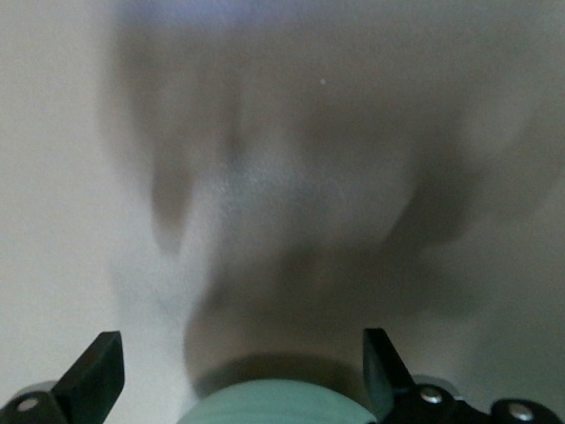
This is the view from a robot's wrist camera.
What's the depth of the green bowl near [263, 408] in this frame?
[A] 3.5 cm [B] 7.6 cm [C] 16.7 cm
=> C
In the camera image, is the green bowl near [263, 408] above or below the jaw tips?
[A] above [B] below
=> B
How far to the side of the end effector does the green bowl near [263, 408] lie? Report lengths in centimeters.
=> Right: 0.7 cm.
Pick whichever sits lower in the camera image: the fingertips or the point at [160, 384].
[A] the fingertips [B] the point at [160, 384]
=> B
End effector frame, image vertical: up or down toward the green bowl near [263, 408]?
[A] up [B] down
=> B
